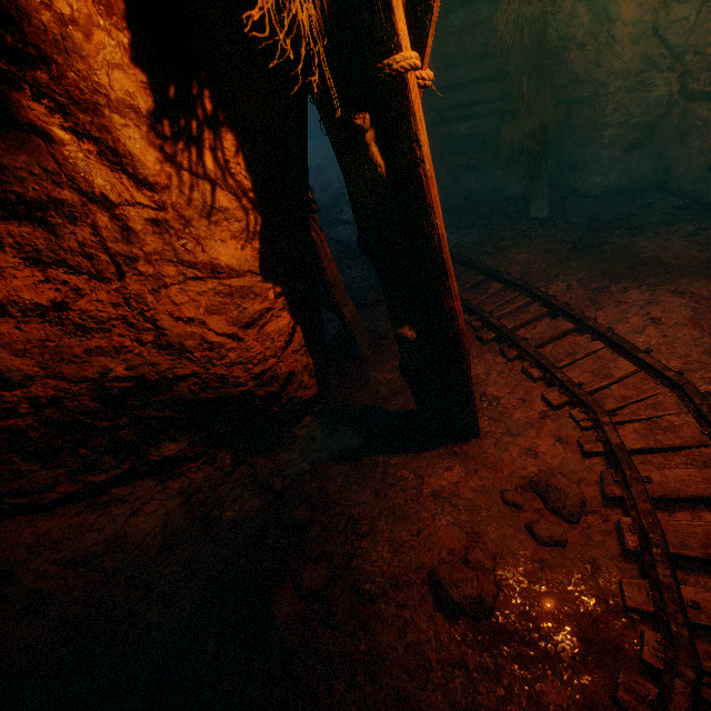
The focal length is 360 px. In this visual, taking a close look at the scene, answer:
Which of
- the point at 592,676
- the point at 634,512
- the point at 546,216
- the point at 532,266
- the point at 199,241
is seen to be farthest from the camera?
the point at 546,216

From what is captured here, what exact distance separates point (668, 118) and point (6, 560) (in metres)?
8.26

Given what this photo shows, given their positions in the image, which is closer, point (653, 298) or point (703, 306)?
point (703, 306)

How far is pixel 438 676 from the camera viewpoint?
2.24m

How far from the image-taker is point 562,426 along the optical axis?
3275 mm

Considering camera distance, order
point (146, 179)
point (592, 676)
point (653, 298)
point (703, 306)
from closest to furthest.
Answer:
point (146, 179), point (592, 676), point (703, 306), point (653, 298)

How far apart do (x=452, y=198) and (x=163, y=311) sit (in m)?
7.19

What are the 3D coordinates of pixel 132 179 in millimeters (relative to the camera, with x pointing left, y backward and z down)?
(1026, -1637, -811)

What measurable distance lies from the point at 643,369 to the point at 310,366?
121 inches

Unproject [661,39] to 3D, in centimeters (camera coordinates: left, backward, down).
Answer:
(-374, -435, -387)

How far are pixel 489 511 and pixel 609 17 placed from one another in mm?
6036

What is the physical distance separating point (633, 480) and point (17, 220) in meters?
3.94

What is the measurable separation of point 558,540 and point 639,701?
85cm

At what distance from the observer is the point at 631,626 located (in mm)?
2199

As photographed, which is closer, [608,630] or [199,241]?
[199,241]

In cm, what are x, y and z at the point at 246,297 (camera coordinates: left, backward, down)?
(69, -226, -37)

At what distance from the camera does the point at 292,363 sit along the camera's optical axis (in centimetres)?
277

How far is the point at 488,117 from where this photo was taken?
241 inches

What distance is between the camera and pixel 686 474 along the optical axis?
260 centimetres

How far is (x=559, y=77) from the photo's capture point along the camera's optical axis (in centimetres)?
504

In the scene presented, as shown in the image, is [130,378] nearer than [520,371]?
Yes

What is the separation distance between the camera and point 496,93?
5.79 meters

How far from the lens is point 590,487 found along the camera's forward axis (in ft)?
9.48
